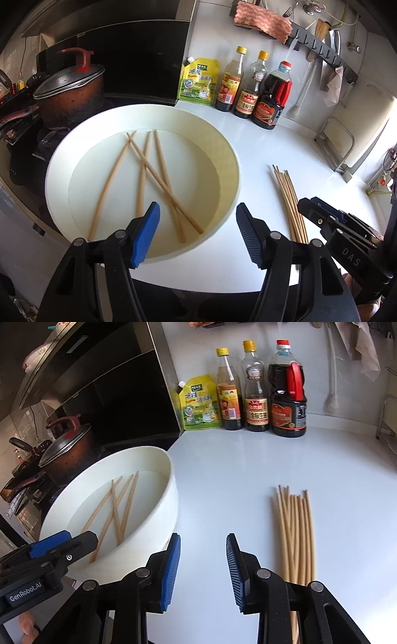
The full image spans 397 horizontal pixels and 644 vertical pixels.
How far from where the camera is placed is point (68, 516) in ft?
1.054

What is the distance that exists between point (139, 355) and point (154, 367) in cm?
6.9

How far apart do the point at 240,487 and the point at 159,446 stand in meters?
0.322

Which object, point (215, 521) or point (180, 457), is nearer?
point (215, 521)

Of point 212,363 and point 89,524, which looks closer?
point 89,524

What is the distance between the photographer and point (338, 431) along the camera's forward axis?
40.5 centimetres

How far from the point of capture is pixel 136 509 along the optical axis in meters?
0.296

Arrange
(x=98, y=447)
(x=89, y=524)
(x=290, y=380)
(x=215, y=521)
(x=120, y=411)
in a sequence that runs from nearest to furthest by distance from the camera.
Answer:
(x=215, y=521) < (x=89, y=524) < (x=290, y=380) < (x=98, y=447) < (x=120, y=411)

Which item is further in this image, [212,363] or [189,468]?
[212,363]

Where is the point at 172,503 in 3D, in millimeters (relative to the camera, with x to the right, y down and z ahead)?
(-36, 27, 243)

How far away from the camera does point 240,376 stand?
1.373 ft

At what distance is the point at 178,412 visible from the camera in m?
0.542

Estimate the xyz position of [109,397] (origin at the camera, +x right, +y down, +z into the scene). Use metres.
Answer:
(-0.326, -0.321, 0.549)

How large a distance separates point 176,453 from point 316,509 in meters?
0.361

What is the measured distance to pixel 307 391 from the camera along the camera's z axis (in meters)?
0.402

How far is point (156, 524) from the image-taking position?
0.204 meters

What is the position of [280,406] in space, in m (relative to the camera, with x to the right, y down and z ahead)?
(0.200, -0.195, 0.381)

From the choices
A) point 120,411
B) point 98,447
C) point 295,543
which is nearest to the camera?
point 295,543

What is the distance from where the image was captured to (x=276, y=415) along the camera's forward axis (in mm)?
407

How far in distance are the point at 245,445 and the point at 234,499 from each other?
0.189 m

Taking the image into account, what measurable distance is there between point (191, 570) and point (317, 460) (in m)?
0.334

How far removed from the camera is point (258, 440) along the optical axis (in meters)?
0.435

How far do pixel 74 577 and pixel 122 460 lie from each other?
0.281m
